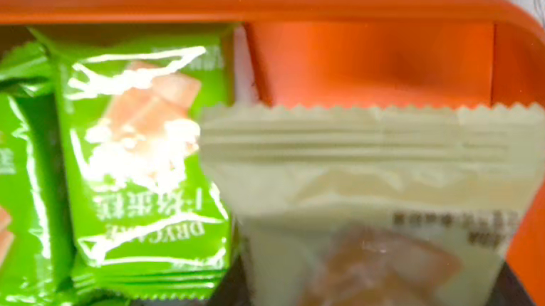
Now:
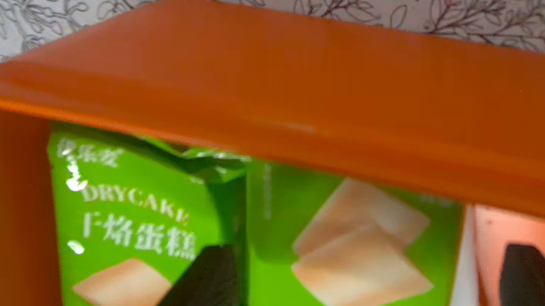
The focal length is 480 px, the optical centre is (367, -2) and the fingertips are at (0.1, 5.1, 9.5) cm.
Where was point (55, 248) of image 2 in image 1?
out of view
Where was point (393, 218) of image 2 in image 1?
[174, 88]
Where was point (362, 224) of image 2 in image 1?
[150, 100]
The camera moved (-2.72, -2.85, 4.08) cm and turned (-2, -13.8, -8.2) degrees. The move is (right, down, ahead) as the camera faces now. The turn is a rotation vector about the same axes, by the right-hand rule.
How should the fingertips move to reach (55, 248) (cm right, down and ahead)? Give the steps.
Match in image 1: out of view, so can't triangulate
Depth by eye ≈ 11.8 cm
Right of the camera ≈ -7.7 cm
Down from the camera ≈ 5.8 cm
Offset = (right, down, depth) − fingertips = (-7.7, 5.8, 11.8) − (0.1, 5.1, 9.5) = (-7.8, 0.7, 2.3) cm
Between the fingers? no
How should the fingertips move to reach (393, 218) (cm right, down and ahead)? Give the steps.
Match in image 1: (174, 88)
Lens distortion: small
With the camera's turn undone = (174, 88) rotated by (2, 13.8, 8.2) degrees = (290, 47)
Shift in y = 47 − 218 = -171 px
Pixels from centre = 47 − (-2) = 49 px
Depth = (focal length × move down − pixels from centre × move ahead) ÷ shift = (480 × (-2.85) − 49 × 4.08) ÷ (-171) = (-1368 − 199.92) ÷ (-171) = -1567.92 ÷ (-171) = 9.2 cm
Right of the camera ≈ 0.5 cm
Down from the camera ≈ 3.9 cm
Offset = (right, down, depth) − fingertips = (0.5, 3.9, 9.2) − (0.1, 5.1, 9.5) = (0.4, -1.2, -0.3) cm
Between the fingers? maybe
